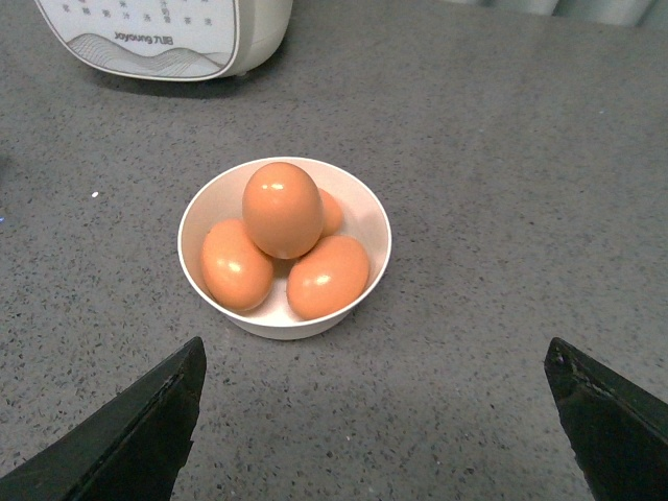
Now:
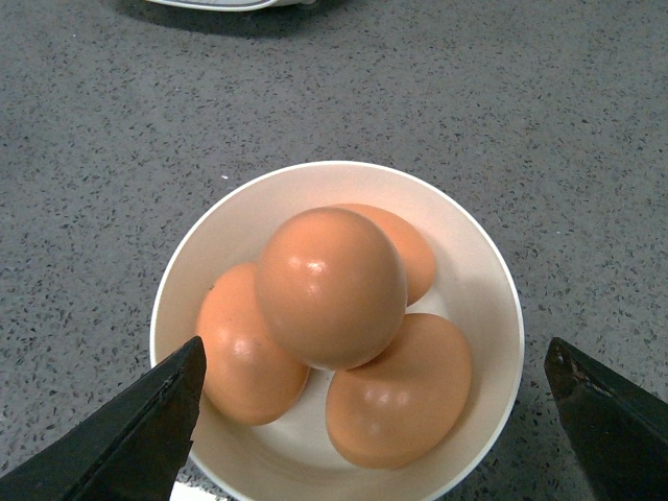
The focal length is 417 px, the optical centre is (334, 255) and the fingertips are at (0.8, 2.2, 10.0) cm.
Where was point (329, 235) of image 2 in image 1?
[283, 173]
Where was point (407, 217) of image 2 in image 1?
[323, 188]
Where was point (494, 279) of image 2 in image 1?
[375, 213]
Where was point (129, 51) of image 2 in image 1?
[113, 111]
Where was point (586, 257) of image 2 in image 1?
[436, 211]
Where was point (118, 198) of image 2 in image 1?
[122, 204]
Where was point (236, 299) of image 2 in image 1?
[226, 232]
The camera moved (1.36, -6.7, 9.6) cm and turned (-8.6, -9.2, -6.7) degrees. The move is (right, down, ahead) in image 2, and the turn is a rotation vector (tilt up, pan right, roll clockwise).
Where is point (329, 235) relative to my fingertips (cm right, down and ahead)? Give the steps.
In image 1: (283, 173)
Lens distortion: small
Without the rotation = (283, 173) rotated by (8.6, 9.2, 6.7) degrees = (363, 104)
Disparity in y = 104 − 235 = -131 px
Pixels from centre = 104 − 255 = -151 px
Depth = (focal length × move down − pixels from centre × move ahead) ÷ disparity = (417 × (-6.7) − (-151) × 9.6) ÷ (-131) = (-2793.9 − (-1449.6)) ÷ (-131) = -1344.3 ÷ (-131) = 10.3 cm
Right of the camera = (x − centre x) × depth ÷ focal length = (329 − 334) × 10.3 ÷ 417 = -0.1 cm
Down from the camera = (y − centre y) × depth ÷ focal length = (235 − 255) × 10.3 ÷ 417 = -0.5 cm
From the fingertips = (right, down, depth) − fingertips = (-0.1, -0.5, 10.3) − (0.8, 2.2, 10.0) = (-0.9, -2.7, 0.3) cm
Between the fingers? no
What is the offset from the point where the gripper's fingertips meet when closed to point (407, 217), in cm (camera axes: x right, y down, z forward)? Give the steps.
In image 1: (323, 188)
Lens distortion: small
Without the rotation = (323, 188) rotated by (8.6, 9.2, 6.7) degrees = (403, 124)
Disparity in y = 124 − 217 = -93 px
Pixels from centre = 124 − 255 = -131 px
Depth = (focal length × move down − pixels from centre × move ahead) ÷ disparity = (417 × (-6.7) − (-131) × 9.6) ÷ (-93) = (-2793.9 − (-1257.6)) ÷ (-93) = -1536.3 ÷ (-93) = 16.5 cm
Right of the camera = (x − centre x) × depth ÷ focal length = (407 − 334) × 16.5 ÷ 417 = 2.9 cm
Down from the camera = (y − centre y) × depth ÷ focal length = (217 − 255) × 16.5 ÷ 417 = -1.5 cm
From the fingertips = (right, down, depth) − fingertips = (2.9, -1.5, 16.5) − (0.8, 2.2, 10.0) = (2.1, -3.7, 6.5) cm
Between the fingers? no
